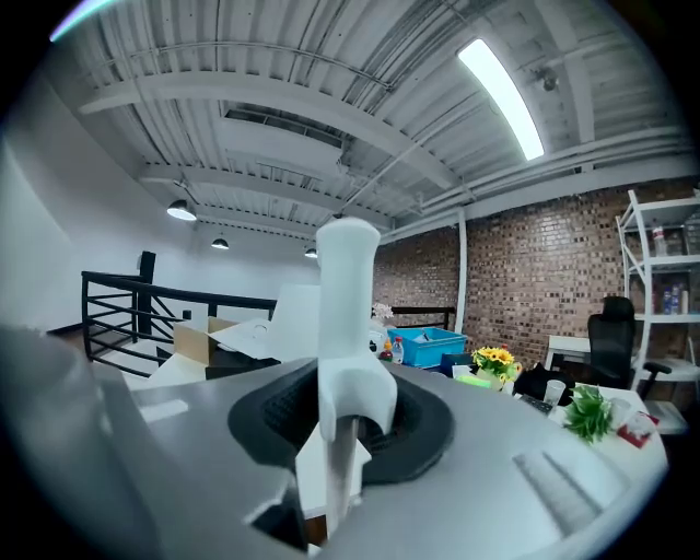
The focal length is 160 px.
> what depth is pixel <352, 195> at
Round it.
Roughly 3.1 meters.
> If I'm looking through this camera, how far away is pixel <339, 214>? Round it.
Roughly 3.0 meters.
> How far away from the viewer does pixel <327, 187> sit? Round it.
Roughly 3.0 meters.
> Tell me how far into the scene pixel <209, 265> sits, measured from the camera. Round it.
Roughly 4.6 meters.
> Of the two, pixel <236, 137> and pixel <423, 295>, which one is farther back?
Pixel <423, 295>.
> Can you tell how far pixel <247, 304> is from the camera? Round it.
Roughly 1.2 meters.
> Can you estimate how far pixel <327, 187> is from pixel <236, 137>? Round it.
Roughly 1.9 meters.
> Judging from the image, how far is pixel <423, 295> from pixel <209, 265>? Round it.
Roughly 6.3 meters.
